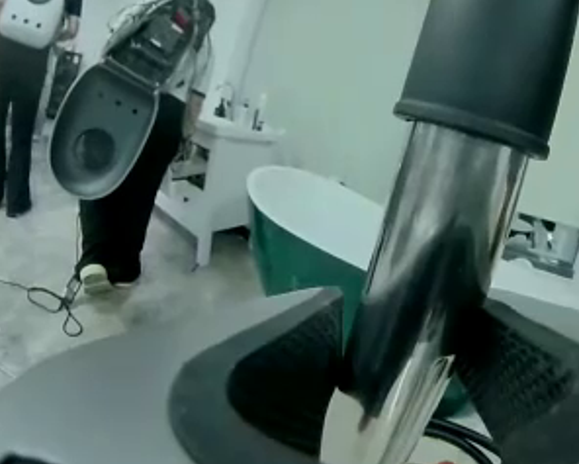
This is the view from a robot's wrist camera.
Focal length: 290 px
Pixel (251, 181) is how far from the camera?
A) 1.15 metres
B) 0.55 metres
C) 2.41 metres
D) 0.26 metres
A
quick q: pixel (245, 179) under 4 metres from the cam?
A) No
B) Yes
B
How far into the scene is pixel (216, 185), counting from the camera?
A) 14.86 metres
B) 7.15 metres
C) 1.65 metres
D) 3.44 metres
C
